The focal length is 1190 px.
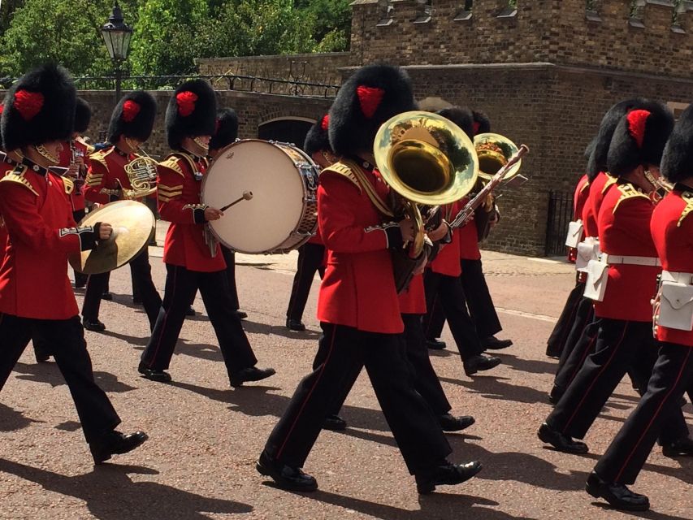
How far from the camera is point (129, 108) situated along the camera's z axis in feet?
31.4

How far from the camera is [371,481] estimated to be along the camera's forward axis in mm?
5406

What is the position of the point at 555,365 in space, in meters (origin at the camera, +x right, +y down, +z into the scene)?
(1.51, 0.76, 8.62)

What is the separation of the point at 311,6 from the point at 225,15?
268 inches

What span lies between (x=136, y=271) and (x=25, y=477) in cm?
380

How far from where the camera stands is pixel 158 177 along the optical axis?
297 inches

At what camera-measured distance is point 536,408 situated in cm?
713

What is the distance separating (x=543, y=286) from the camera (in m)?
13.6

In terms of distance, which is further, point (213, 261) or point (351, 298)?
point (213, 261)

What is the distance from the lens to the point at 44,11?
3263 cm

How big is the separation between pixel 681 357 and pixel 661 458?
3.54 ft

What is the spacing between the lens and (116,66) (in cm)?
1733

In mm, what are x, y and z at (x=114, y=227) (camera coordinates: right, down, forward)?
(-1122, -159, 5735)

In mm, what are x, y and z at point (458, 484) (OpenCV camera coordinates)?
(507, 1016, 5371)

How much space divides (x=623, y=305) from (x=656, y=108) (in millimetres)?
1113

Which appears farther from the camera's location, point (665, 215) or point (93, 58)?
point (93, 58)

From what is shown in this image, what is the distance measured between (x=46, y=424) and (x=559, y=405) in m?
2.69

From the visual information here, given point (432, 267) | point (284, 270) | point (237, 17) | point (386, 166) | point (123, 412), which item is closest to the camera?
point (386, 166)

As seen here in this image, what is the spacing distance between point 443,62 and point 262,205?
11152 mm

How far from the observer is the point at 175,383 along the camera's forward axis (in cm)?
752

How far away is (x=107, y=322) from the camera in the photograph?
9.82m

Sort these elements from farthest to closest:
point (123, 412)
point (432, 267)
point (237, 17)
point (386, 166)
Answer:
point (237, 17)
point (432, 267)
point (123, 412)
point (386, 166)

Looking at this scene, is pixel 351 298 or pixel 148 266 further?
pixel 148 266
